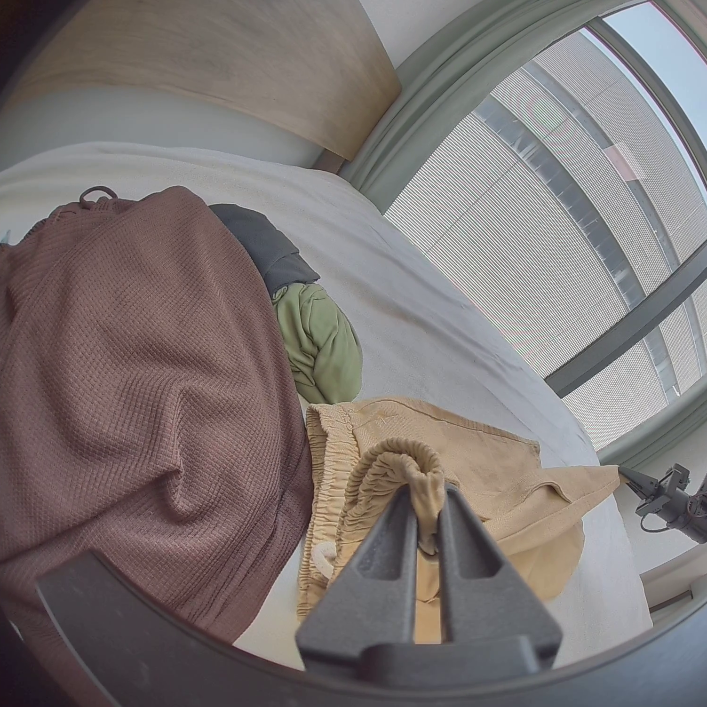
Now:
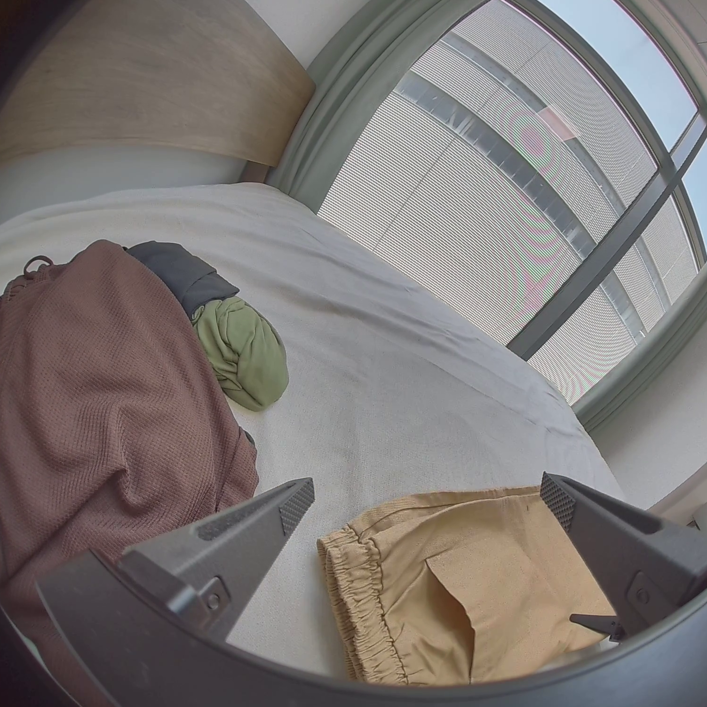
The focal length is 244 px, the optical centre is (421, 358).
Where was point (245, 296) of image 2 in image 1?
[323, 285]
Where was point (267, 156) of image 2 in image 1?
[345, 148]
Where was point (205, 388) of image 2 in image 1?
[278, 380]
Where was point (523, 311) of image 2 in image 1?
[567, 347]
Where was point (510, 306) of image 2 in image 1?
[555, 340]
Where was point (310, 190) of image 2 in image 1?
[380, 190]
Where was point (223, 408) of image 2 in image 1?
[293, 404]
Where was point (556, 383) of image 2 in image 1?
[585, 427]
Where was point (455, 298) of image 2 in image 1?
[503, 322]
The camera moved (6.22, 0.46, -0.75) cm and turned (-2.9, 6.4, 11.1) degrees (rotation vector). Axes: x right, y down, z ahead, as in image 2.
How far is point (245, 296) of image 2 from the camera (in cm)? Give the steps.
Same point in image 1: (323, 285)
Lens distortion: too large to triangulate
Depth ~ 29.7 cm
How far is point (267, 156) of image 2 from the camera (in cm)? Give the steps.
Same point in image 1: (345, 148)
Lens distortion: too large to triangulate
Depth ~ 66.7 cm
